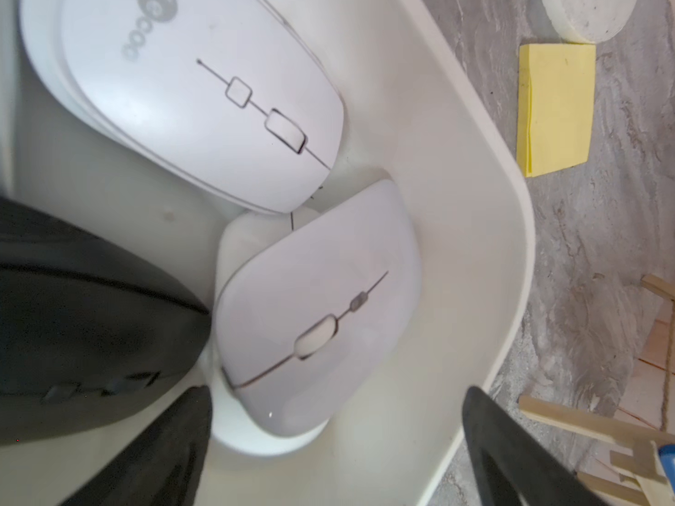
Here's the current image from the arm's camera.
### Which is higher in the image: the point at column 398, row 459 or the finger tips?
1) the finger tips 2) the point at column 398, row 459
1

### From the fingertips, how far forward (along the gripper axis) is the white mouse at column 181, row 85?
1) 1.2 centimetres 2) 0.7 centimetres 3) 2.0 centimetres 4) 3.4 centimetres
4

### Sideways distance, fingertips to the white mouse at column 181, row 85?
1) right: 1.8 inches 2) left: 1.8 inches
2

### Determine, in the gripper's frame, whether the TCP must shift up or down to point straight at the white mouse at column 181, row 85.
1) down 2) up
2

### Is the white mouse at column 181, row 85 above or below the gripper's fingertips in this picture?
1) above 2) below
1

